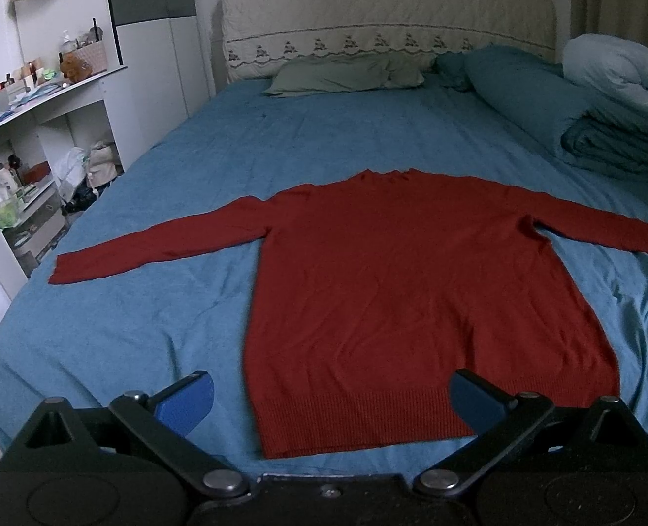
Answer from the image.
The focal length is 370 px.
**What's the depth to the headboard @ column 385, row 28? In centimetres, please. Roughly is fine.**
160 centimetres.

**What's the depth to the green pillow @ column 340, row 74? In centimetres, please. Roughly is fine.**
145 centimetres.

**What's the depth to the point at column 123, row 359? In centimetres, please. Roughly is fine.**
41 centimetres.

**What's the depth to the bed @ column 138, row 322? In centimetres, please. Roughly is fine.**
46 centimetres.

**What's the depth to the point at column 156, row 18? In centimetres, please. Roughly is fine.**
129 centimetres.

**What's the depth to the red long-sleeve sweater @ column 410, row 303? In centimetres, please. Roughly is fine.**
45 centimetres.

